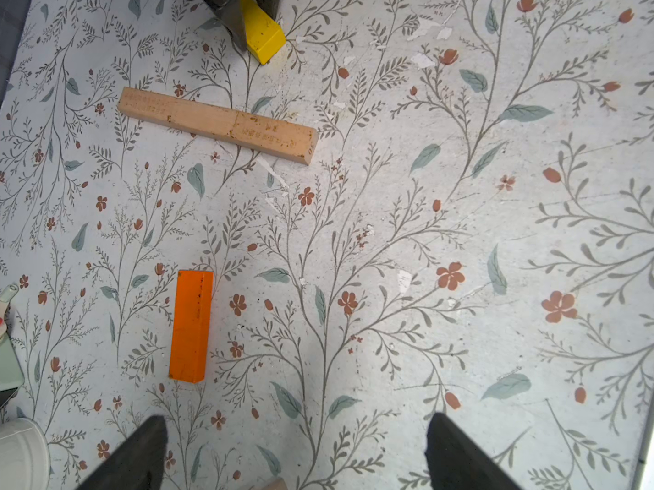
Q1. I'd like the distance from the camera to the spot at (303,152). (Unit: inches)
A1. 9.7 inches

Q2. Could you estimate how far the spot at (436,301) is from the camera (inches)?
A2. 8.8 inches

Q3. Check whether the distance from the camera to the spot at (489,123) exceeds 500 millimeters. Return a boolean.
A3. False

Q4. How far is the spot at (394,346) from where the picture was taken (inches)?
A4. 8.9 inches

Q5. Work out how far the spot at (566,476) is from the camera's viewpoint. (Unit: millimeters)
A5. 194 millimeters

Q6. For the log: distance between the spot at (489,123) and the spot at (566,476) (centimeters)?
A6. 21.2 centimeters

